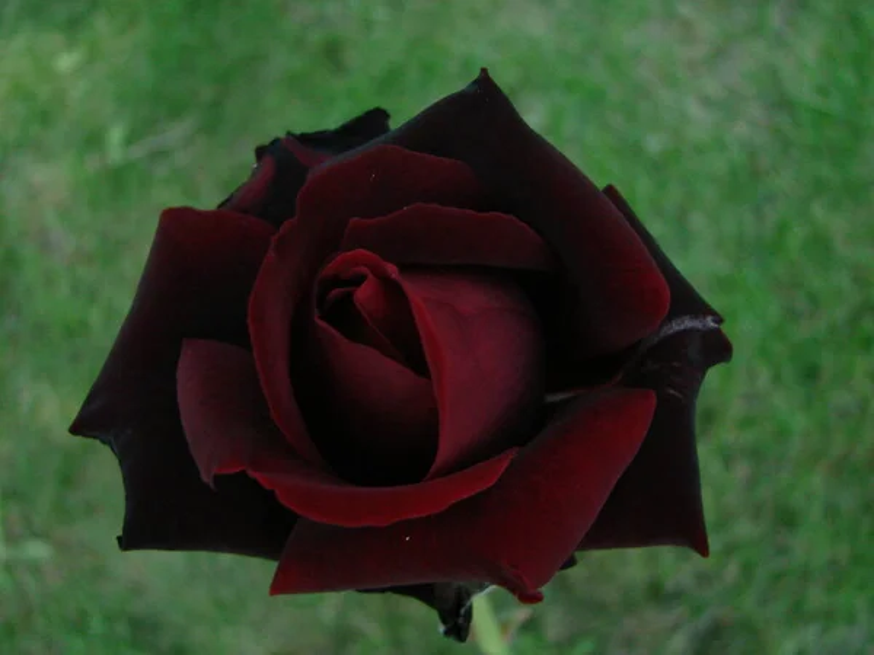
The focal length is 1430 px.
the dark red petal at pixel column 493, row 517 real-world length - 6.2 centimetres
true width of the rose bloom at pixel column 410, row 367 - 10.1 centimetres
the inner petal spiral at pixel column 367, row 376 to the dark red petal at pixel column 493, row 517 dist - 2.9 centimetres
